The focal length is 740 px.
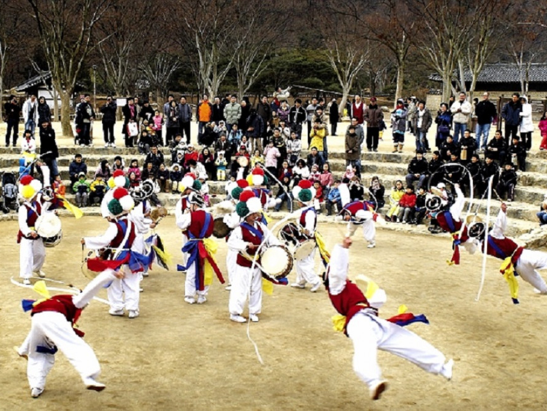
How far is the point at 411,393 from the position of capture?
7.16 m

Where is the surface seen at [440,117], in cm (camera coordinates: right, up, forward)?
(440, 230, 1930)

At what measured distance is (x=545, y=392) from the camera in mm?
7213

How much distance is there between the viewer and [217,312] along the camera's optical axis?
987 cm

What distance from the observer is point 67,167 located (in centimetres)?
2063

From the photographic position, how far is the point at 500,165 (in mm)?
17697

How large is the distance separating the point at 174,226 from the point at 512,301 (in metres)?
8.33

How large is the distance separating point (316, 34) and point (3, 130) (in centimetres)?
1942

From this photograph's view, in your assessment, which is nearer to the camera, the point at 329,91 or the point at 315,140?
the point at 315,140

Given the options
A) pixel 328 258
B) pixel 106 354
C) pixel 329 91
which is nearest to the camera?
pixel 106 354

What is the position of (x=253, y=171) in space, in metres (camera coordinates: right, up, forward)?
(-0.32, 0.54, 11.88)

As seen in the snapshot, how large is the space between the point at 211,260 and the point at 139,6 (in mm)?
24170

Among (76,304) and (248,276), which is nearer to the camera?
(76,304)

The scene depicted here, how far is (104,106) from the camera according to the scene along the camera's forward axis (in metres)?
21.1

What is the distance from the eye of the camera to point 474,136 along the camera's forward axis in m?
23.1

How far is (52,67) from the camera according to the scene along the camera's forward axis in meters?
24.8

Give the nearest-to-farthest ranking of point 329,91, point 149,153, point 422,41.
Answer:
point 149,153 → point 422,41 → point 329,91

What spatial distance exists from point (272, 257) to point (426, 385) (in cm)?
229

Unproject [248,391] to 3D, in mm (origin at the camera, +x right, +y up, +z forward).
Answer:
(-239, -1796, 7146)

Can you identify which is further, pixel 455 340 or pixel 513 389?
pixel 455 340

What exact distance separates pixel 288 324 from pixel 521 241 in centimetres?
670

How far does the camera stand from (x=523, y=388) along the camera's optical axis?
24.0 ft

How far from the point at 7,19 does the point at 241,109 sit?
1801 cm
